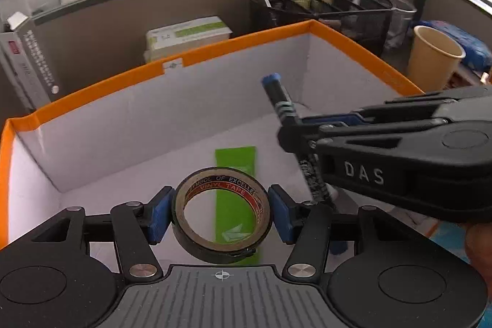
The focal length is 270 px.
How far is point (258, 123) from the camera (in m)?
0.288
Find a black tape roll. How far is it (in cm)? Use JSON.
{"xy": [233, 180], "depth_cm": 14.4}
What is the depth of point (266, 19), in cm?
28.7
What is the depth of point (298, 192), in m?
0.229
